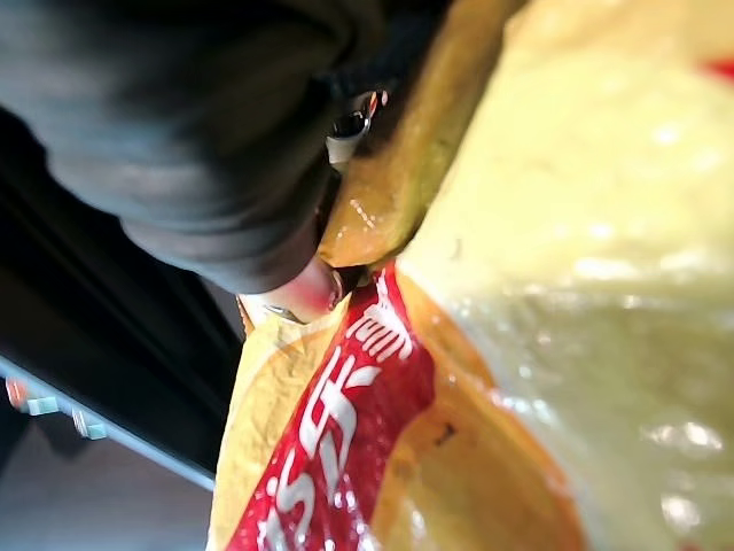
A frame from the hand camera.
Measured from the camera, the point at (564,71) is 7.8 centimeters away.
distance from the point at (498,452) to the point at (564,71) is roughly 8.0 centimeters
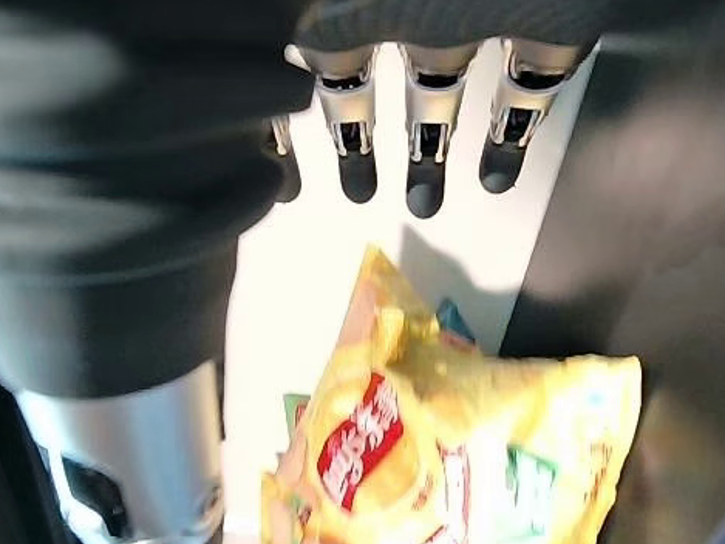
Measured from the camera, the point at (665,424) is 17.6 centimeters away.
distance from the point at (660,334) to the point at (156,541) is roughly 18.5 centimeters
